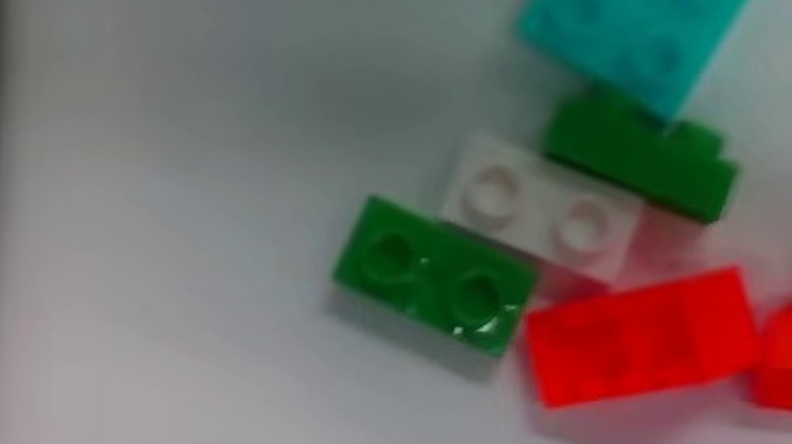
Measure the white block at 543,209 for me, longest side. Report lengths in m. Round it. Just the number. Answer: 0.03
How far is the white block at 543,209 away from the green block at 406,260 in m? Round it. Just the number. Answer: 0.02
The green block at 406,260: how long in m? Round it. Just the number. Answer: 0.03
